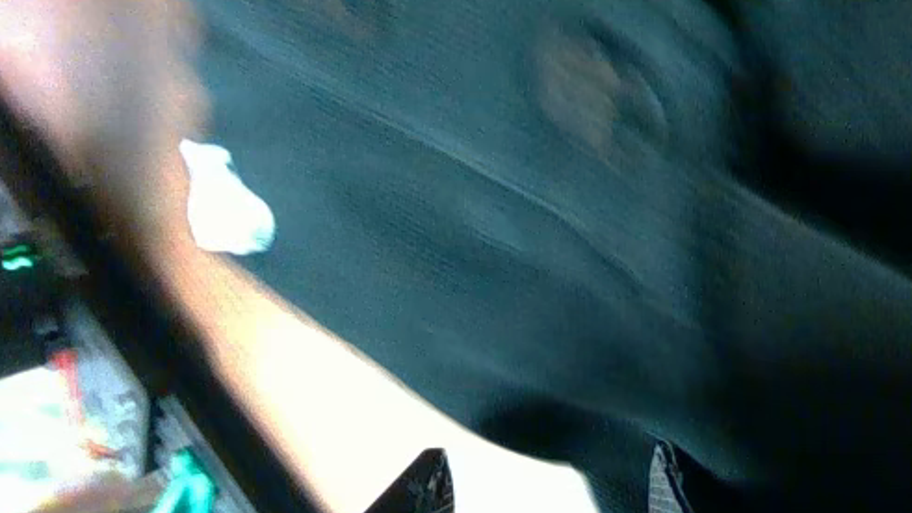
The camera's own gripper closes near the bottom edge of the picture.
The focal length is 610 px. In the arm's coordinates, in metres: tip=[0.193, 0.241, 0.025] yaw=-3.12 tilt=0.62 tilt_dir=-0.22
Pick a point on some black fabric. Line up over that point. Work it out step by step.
Black fabric: pixel (704, 194)
Where the gripper would land: (655, 398)
Error right in the image ≈ 0.008 m
Error up in the image ≈ 0.044 m
Image right, in the arm's axes = (cos(yaw), sin(yaw)) = (cos(-3.12), sin(-3.12)) = (-1.000, -0.022)
Image up, in the arm's axes = (-sin(yaw), cos(yaw)) = (0.022, -1.000)
Move = error right × image right + error up × image up = 0.008 × (-1.000, -0.022) + 0.044 × (0.022, -1.000) = (-0.007, -0.044) m
Goal = tip + move = (0.193, 0.241) + (-0.007, -0.044) = (0.186, 0.197) m
Distance to move = √((-0.007)² + (-0.044)²) = 0.045 m
Lined up before the move (within 0.02 m)? 0.045 ≥ 0.02, so no
